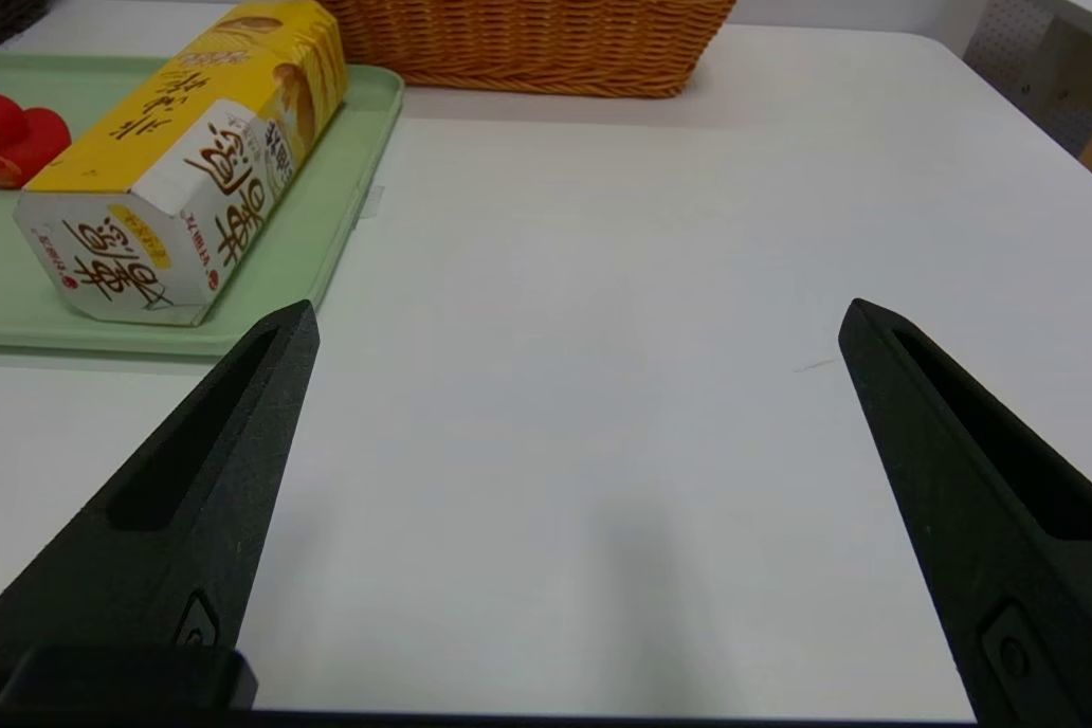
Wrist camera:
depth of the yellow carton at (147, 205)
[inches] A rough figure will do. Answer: Around 9 inches.
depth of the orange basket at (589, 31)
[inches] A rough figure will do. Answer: Around 16 inches.
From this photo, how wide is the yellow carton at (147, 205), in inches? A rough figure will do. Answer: Around 3 inches.
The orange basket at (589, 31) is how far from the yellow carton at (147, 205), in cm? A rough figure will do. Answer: Around 28 centimetres.
